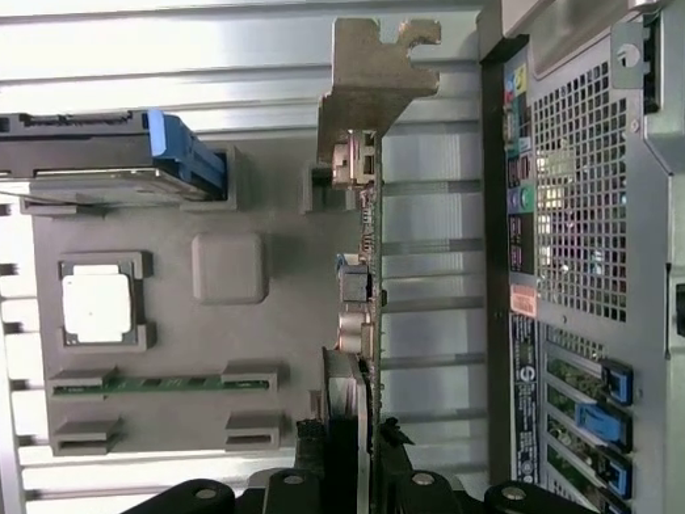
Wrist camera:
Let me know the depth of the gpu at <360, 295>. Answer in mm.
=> 149 mm
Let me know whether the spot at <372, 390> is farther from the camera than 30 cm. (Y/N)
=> N
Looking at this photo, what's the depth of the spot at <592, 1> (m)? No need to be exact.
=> 0.23 m
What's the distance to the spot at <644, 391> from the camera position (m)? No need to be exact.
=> 0.20 m
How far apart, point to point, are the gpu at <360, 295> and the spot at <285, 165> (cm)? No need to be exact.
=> 21 cm
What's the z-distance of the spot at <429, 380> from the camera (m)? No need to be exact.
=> 0.36 m
